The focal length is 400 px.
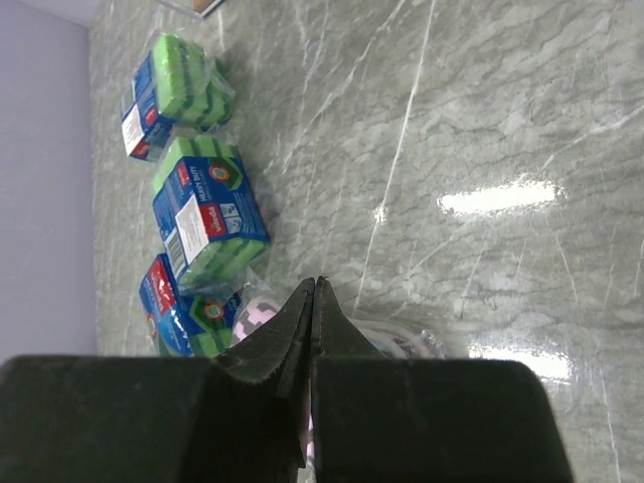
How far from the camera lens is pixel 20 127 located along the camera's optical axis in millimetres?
706

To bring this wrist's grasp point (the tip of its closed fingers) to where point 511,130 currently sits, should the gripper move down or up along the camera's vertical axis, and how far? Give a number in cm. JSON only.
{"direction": "up", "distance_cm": 7.7}

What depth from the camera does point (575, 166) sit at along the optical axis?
0.626 feet

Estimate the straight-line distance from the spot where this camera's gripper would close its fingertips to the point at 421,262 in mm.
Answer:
119

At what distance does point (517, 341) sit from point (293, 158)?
8.64 inches

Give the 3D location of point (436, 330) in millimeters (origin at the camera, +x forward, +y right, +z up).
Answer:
(243, 66, -56)

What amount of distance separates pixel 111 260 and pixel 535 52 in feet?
2.216

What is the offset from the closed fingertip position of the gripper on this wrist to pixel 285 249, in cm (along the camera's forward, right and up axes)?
(19.4, -3.3, 1.0)

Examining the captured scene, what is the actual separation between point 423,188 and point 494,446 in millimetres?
230

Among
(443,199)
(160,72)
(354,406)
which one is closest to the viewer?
(354,406)

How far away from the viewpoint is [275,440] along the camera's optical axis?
0.060 meters

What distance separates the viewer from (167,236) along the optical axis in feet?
1.191

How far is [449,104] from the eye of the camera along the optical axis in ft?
0.776

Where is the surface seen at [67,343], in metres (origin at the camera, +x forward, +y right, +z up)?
(0.729, -0.489, -0.194)

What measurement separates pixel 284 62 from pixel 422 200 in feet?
0.615

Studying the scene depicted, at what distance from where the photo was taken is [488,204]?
8.68 inches

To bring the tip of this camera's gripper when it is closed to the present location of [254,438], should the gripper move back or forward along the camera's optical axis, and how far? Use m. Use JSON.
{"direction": "back", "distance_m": 0.097}

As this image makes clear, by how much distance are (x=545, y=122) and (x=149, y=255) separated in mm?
512

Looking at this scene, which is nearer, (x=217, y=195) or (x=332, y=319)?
(x=332, y=319)

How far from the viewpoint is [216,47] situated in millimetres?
421

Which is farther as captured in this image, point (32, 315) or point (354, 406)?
point (32, 315)

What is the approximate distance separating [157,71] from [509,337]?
373 mm

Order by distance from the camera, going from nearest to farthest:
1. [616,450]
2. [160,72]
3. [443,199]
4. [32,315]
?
[616,450], [443,199], [160,72], [32,315]

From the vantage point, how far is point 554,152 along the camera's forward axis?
0.197 m

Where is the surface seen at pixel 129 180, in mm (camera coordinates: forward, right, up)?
(603, -308, 90)

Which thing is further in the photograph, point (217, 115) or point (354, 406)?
point (217, 115)

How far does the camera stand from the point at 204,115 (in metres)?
0.389
